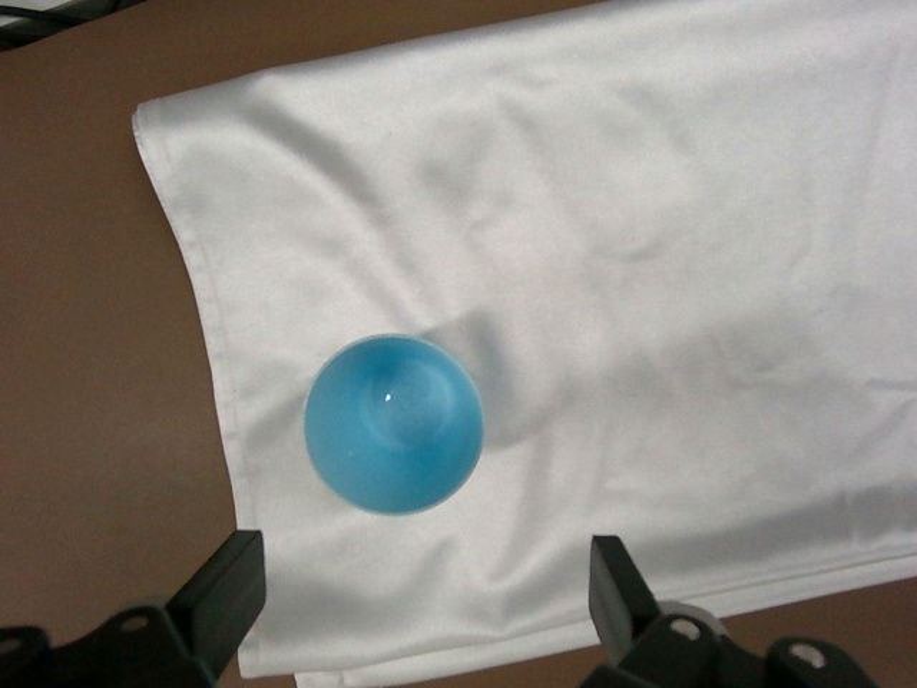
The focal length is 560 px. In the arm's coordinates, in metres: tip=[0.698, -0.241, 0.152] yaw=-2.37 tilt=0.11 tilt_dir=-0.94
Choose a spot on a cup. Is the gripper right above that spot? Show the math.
Cup: at (394, 426)
Spot straight below the gripper: (436, 502)
Gap right in the picture: about -0.016 m
Gap up in the picture: about 0.032 m
Picture right, in the arm's axes = (cos(yaw), sin(yaw)) = (cos(-2.37), sin(-2.37)) = (-0.717, -0.697)
Picture up, in the arm's axes = (-sin(yaw), cos(yaw)) = (0.697, -0.717)
Move = gap right * picture right + gap up * picture up = -0.016 * (-0.717, -0.697) + 0.032 * (0.697, -0.717) = (0.034, -0.012) m
Target = tip + move = (0.698, -0.241) + (0.034, -0.012) = (0.732, -0.253) m
Length of the move = sqrt(0.034^2 + (-0.012)^2) = 0.036 m
Lined up (within 0.02 m)? 0.036 >= 0.02, so no
